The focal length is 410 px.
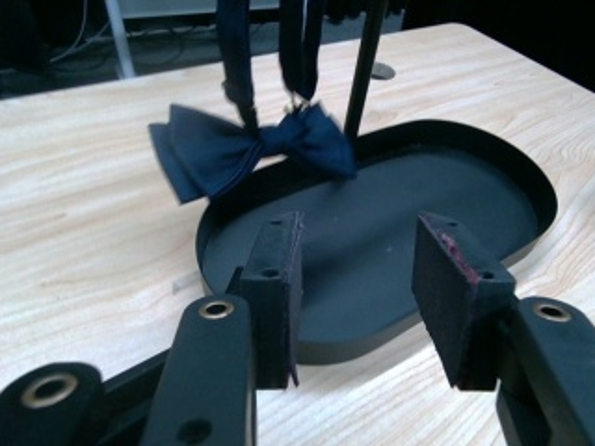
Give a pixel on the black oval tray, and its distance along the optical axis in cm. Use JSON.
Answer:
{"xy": [501, 162], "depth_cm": 36.9}

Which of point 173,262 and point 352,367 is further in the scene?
point 173,262

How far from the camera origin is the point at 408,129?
1.217ft

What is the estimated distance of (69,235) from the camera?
0.291m

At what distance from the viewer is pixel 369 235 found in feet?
1.011

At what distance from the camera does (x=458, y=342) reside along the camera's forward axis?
76 mm

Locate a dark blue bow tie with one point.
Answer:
(246, 147)

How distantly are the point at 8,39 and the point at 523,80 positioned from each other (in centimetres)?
157.5

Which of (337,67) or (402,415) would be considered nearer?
(402,415)

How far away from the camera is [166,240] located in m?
0.294

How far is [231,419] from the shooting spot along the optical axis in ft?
0.157

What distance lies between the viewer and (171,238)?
29.7cm

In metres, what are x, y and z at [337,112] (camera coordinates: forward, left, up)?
(0.429, -0.043, 0.118)

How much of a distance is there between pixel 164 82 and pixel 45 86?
1.430m

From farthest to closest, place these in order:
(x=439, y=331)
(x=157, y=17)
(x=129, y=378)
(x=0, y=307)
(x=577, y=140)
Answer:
1. (x=157, y=17)
2. (x=577, y=140)
3. (x=0, y=307)
4. (x=439, y=331)
5. (x=129, y=378)

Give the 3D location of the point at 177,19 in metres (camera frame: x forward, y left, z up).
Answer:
(1.922, 0.561, 0.957)

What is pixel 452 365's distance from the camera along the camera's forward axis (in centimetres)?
7.9

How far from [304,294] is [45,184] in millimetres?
221

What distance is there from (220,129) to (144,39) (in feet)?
6.333
